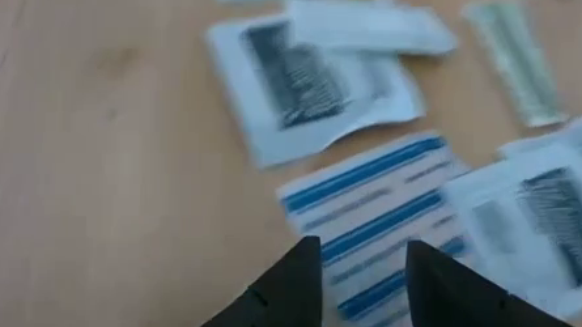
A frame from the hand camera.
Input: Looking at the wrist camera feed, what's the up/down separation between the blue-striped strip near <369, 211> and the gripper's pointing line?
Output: Up by 0.4 cm.
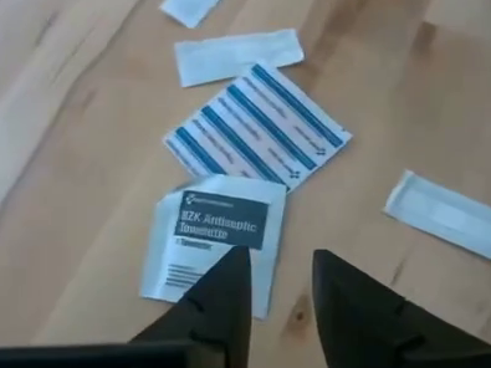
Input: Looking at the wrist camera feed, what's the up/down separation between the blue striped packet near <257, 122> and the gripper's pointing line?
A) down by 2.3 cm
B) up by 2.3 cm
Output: B) up by 2.3 cm
